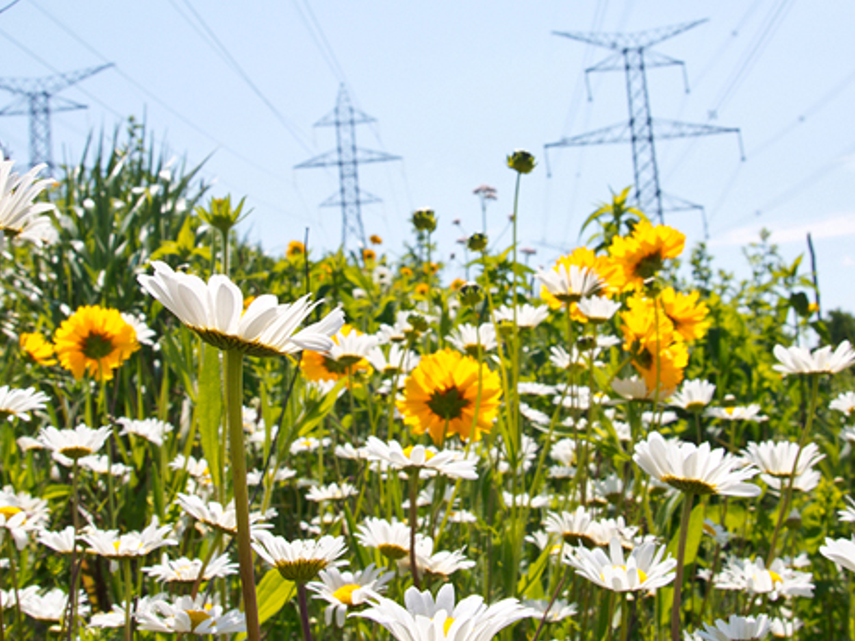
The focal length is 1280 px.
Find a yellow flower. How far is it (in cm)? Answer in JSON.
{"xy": [449, 397], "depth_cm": 66.7}
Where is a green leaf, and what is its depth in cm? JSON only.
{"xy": [210, 410], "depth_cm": 43.3}
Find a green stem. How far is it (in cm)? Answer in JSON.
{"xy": [245, 534], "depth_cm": 28.7}
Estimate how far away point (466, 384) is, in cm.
67.0
